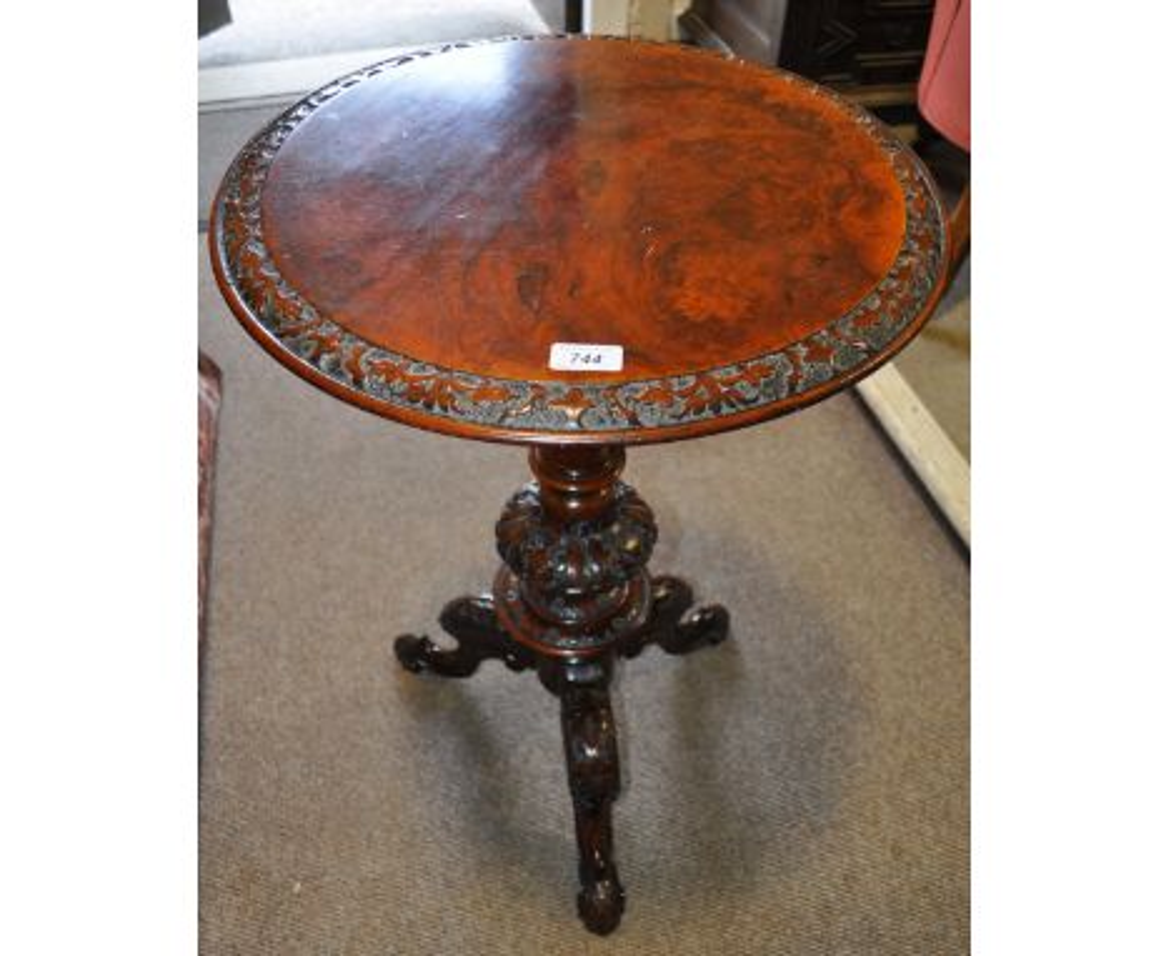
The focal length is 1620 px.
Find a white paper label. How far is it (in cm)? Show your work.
Location: (586, 359)
Endpoints: (549, 356), (621, 359)
Apparent size = √((621 - 549)² + (359 - 356)²) = 72 px
Real size ≈ 5.1 cm
Depth = focal length × real size / apparent size = 1620 × 5.1 / 72 = 114.8 cm
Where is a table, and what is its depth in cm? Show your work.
Location: (579, 309)
Endpoints: (564, 38), (616, 924)
Apparent size = √((616 - 564)² + (924 - 38)²) = 888 px
Real size ≈ 69.2 cm
Depth = focal length × real size / apparent size = 1620 × 69.2 / 888 = 126.2 cm
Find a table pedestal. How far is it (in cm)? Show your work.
Location: (576, 626)
Endpoints: (566, 446), (596, 932)
Apparent size = √((596 - 566)² + (932 - 446)²) = 487 px
Real size ≈ 44.7 cm
Depth = focal length × real size / apparent size = 1620 × 44.7 / 487 = 148.7 cm
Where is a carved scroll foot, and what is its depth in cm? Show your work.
Location: (591, 787)
Endpoints: (581, 664), (604, 934)
Apparent size = √((604 - 581)² + (934 - 664)²) = 271 px
Real size ≈ 24.5 cm
Depth = focal length × real size / apparent size = 1620 × 24.5 / 271 = 146.5 cm
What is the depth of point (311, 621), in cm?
174.7
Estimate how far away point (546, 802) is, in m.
1.581
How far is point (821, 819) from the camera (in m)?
1.563
